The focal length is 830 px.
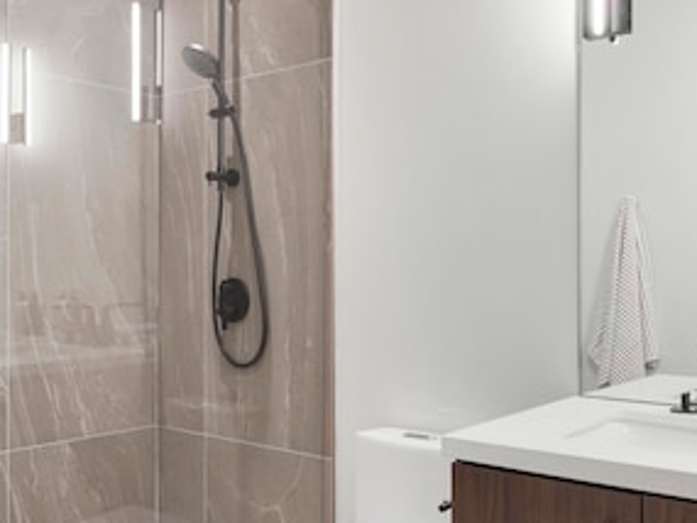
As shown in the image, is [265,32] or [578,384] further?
[265,32]

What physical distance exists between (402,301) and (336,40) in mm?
733

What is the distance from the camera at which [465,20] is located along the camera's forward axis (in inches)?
78.9

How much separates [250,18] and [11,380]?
3.73 feet

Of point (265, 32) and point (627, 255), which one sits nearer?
point (627, 255)

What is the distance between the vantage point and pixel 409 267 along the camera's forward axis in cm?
210

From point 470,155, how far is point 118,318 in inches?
40.2

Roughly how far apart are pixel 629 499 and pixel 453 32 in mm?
1260

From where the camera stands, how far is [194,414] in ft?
7.75

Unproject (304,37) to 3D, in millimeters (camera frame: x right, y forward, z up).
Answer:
(-112, 2334, 603)

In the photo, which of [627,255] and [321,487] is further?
[321,487]

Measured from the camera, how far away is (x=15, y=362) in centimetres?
206

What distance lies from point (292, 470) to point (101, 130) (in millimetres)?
1025

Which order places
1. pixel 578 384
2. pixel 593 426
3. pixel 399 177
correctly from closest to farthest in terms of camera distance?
pixel 593 426, pixel 578 384, pixel 399 177

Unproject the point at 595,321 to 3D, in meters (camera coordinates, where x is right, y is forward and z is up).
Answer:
(0.54, 1.77, -0.13)

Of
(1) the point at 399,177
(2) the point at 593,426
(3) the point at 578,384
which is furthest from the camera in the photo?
(1) the point at 399,177

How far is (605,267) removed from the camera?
5.77ft

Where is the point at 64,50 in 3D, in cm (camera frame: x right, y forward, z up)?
(-67, 209, 50)

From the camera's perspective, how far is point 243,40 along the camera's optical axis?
236cm

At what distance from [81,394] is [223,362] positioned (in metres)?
0.38

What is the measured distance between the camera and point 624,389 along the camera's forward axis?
172 cm

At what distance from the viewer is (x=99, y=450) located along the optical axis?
2219mm

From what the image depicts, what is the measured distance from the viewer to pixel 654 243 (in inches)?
66.0
